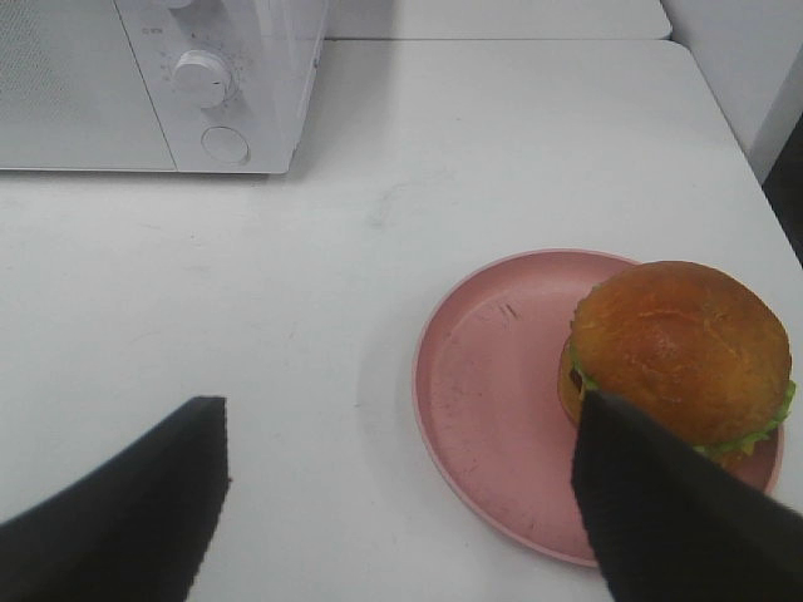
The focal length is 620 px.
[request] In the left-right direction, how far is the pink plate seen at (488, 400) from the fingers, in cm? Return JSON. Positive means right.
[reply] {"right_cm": 5.9}
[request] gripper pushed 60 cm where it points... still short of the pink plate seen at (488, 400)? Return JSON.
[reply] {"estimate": false}
